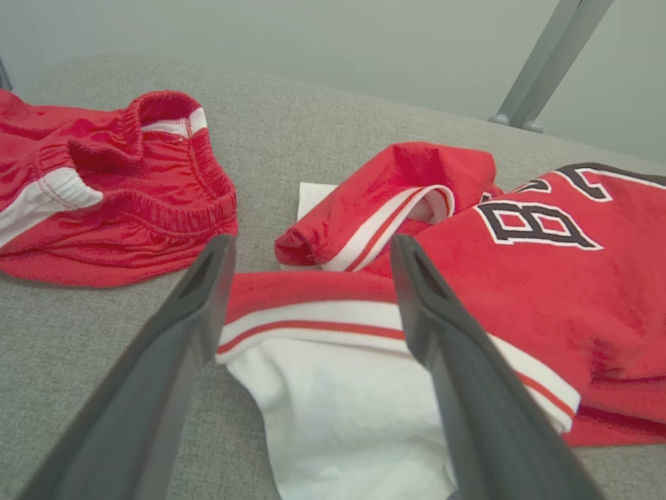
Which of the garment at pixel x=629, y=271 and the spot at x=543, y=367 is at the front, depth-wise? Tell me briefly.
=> The spot at x=543, y=367 is nearer the lens.
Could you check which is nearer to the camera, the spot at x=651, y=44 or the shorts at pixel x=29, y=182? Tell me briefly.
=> The closer one is the shorts at pixel x=29, y=182.
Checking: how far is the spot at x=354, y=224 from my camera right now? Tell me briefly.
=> 7.8 inches or so.
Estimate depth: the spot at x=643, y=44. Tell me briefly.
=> Roughly 24.0 inches from the viewpoint.
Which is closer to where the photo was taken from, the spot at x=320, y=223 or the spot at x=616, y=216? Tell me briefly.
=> The spot at x=320, y=223 is nearer.
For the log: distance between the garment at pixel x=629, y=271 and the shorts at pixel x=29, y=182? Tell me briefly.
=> Close to 11.7 inches.
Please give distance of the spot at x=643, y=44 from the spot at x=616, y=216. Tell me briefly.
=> My estimate is 23.1 inches.
